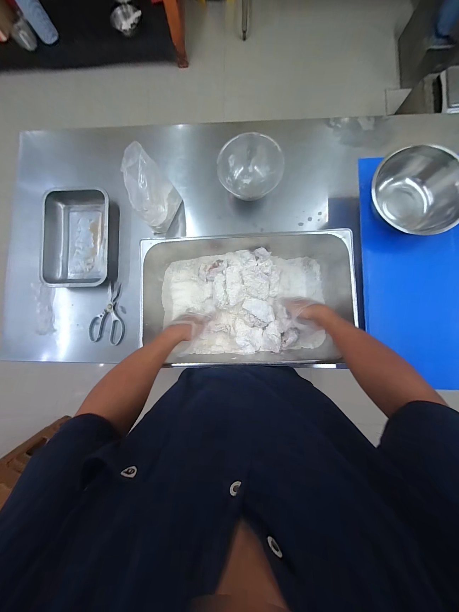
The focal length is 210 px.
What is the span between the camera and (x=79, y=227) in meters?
0.700

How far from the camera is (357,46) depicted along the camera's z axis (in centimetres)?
140.7

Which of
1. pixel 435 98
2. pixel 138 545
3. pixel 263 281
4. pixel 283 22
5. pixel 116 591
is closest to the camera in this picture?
pixel 116 591

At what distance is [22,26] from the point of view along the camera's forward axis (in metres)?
1.373

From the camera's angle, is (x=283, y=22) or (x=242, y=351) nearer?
(x=242, y=351)

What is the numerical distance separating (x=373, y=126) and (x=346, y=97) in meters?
1.397

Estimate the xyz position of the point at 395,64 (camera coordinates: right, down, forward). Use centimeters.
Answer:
(107.1, -155.4, 136.5)

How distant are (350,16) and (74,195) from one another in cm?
203.9

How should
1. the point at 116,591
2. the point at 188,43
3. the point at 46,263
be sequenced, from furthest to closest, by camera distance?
the point at 188,43 → the point at 46,263 → the point at 116,591

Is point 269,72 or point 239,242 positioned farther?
point 269,72

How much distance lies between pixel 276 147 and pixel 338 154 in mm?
241

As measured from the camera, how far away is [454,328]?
0.716 metres

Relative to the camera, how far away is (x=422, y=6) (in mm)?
1203

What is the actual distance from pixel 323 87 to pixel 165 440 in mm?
2340

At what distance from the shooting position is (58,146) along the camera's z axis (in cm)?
80.1

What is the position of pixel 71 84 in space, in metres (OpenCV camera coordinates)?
(-1.252, -1.756, 1.678)

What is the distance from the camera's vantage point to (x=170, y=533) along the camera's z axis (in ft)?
0.554

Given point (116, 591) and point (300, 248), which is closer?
point (116, 591)

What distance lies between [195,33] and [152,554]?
2.697 m

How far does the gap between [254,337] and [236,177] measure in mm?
504

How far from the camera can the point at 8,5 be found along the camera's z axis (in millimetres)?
1351

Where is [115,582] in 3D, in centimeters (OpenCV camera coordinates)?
(-7.9, 19.1, 14.6)

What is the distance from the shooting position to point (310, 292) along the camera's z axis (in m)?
0.648
